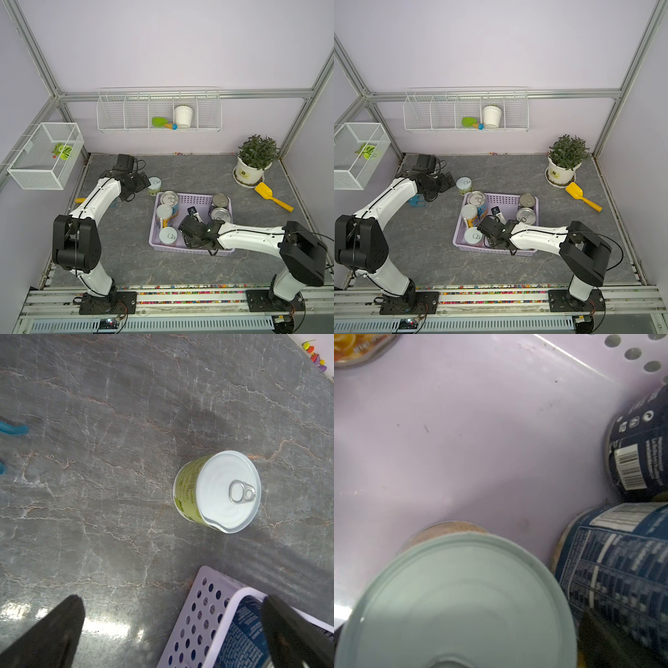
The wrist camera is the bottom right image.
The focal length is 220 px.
1. Horizontal alignment with the soup can at (351, 336) requires moving which way, left or right?
Going by the photo, left.
2. Could you tell me the side and height adjustment to line the gripper up with the lavender basket at (634, 339)? In meters, please.
The move is 0.087 metres to the right and 0.107 metres up.
3. Say the depth of the pale-lidded can at (456, 606). In meters, please.
That's 0.070 metres.
4. Does the robot need to move its hand up or down, as its camera sees things, to point at the pale-lidded can at (456, 606)?
Needs to go up.
5. The pale-lidded can at (456, 606), left or right of the fingertips, and how much? In meters, please.
Looks like 0.007 metres to the left.
